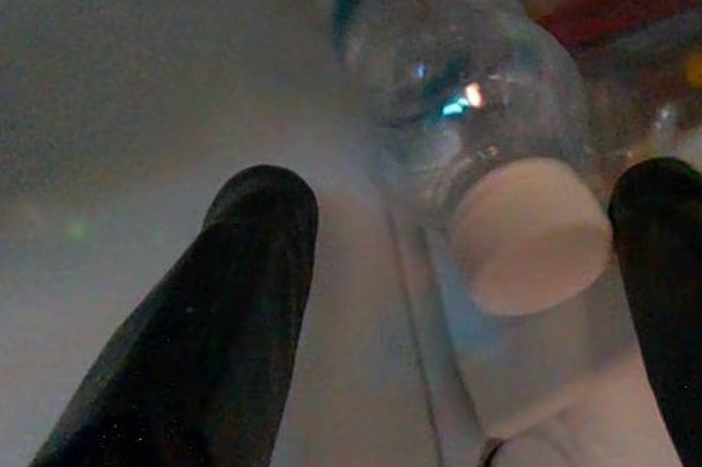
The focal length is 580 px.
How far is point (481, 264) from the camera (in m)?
0.094
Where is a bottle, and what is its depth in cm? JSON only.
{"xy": [472, 95], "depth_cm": 11.3}
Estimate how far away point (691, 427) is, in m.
0.076
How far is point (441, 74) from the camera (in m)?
0.118
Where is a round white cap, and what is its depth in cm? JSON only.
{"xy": [529, 230], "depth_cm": 9.2}
